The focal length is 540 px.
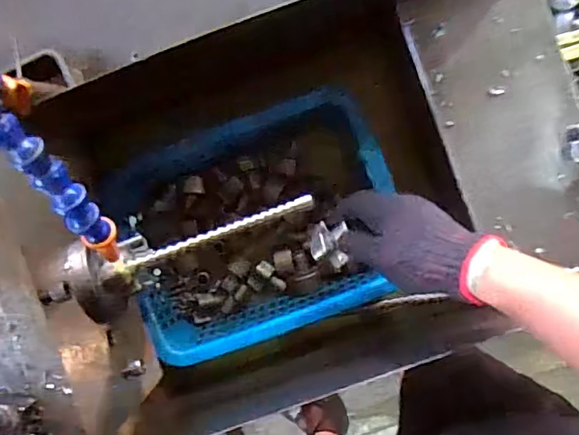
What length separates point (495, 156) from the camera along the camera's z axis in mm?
582

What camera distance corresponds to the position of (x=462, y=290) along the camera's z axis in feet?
1.47

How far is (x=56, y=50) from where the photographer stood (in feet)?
3.85

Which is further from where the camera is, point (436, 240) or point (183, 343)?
point (183, 343)

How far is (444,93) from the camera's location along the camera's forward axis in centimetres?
57.7

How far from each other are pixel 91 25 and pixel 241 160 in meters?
0.72

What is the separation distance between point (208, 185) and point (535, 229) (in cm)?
39.0

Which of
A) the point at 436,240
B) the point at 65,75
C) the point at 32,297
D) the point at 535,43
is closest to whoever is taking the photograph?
the point at 32,297

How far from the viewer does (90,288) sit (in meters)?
0.46

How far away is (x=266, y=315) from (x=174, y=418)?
163mm

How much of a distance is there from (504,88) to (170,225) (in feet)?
1.38

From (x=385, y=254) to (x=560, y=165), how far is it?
23.8cm

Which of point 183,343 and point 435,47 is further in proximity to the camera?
point 183,343

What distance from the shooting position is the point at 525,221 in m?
0.58

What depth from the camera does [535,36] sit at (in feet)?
1.86

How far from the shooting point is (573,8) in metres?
0.85

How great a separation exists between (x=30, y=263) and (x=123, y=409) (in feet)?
0.57

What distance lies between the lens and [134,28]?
4.037 feet

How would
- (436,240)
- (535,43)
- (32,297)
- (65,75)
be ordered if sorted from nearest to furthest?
(32,297) → (436,240) → (535,43) → (65,75)

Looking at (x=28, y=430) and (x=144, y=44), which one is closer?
(x=28, y=430)

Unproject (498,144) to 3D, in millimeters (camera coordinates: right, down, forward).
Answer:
(225, -78, 580)

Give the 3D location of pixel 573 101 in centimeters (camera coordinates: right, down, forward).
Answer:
(30.4, -12.4, 57.8)

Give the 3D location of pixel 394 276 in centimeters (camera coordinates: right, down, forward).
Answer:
(9.4, 5.2, 48.2)
